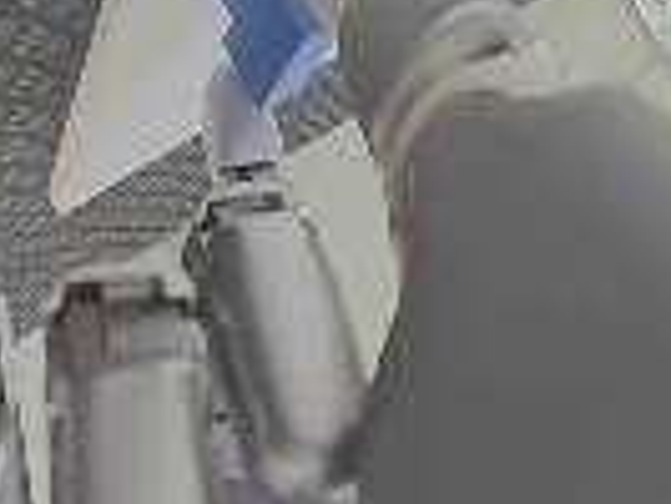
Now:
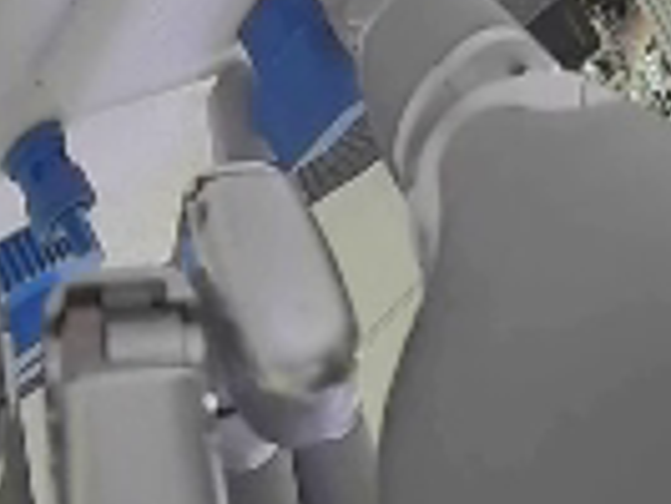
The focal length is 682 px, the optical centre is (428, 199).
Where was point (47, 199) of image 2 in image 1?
out of view
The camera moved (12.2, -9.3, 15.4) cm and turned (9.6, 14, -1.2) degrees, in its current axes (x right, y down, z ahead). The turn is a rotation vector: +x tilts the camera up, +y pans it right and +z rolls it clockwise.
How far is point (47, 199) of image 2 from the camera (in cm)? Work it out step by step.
Match in image 1: out of view, so can't triangulate
Estimated depth ~ 12.5 cm
